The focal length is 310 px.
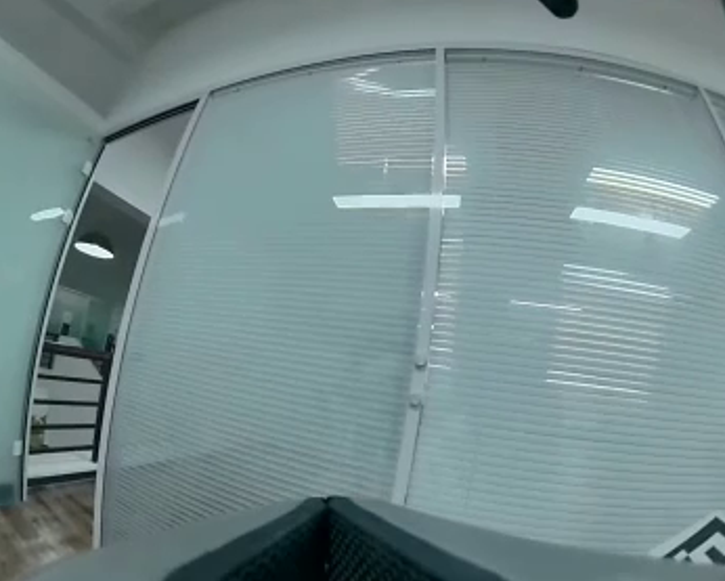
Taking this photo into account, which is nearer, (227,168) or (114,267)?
(227,168)

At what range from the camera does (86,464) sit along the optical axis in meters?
1.592

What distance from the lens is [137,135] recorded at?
65.20 inches

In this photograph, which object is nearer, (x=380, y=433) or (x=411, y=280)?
(x=380, y=433)

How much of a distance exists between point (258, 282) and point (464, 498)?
2.803ft

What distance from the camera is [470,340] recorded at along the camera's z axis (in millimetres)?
786

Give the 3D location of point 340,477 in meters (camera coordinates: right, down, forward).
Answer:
(-0.050, 0.483, 0.727)

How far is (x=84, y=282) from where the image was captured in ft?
6.448

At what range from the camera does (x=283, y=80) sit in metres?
1.306

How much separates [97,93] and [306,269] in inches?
85.43

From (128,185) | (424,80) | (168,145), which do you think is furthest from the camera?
(128,185)

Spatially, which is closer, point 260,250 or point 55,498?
point 260,250

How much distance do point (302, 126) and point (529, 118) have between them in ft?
2.609

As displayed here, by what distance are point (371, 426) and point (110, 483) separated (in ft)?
3.594

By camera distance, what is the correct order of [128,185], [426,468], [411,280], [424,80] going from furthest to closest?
[128,185]
[424,80]
[411,280]
[426,468]

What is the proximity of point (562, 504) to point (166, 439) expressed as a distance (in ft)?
3.941

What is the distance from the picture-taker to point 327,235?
97.3 centimetres

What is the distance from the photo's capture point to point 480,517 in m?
0.634

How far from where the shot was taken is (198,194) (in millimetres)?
1188

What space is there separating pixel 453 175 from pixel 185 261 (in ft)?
3.185

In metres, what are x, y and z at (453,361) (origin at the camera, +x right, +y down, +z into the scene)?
(0.233, 0.175, 0.777)

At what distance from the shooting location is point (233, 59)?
4.832 feet

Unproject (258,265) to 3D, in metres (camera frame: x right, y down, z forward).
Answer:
(-0.333, -0.088, 0.997)
